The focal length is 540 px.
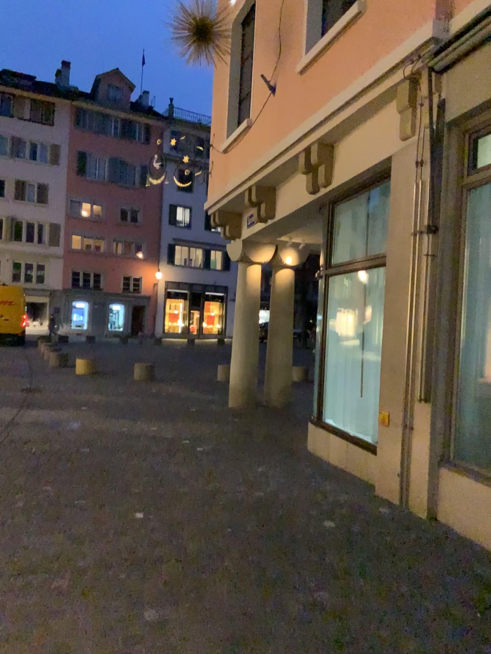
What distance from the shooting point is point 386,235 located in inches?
178

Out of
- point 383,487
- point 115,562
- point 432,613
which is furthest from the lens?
point 383,487

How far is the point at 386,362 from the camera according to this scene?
4328mm

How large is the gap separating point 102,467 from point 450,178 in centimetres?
380

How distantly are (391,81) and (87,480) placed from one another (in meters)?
4.12

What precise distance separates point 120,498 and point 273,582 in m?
1.70

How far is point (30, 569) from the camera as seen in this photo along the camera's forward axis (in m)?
2.92

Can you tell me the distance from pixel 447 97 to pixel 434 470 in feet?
8.79

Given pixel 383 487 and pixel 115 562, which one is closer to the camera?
pixel 115 562

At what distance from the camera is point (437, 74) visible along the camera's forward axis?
3.88m

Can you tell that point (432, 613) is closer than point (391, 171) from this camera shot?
Yes

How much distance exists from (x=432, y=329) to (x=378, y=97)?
6.72 ft

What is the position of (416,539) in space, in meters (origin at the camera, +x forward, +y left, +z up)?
(3.46, -1.10, -1.40)

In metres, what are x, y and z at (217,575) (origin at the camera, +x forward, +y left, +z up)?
(2.90, 0.15, -1.36)

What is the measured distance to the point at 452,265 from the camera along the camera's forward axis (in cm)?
396

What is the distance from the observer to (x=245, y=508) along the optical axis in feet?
13.1

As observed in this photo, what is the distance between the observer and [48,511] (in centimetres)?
383

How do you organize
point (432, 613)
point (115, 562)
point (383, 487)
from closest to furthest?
point (432, 613), point (115, 562), point (383, 487)

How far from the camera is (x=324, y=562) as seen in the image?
10.1 ft

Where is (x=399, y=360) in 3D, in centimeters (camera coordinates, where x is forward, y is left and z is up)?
(423, -120, -31)

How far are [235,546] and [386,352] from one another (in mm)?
1937

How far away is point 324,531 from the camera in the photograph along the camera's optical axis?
11.7 ft
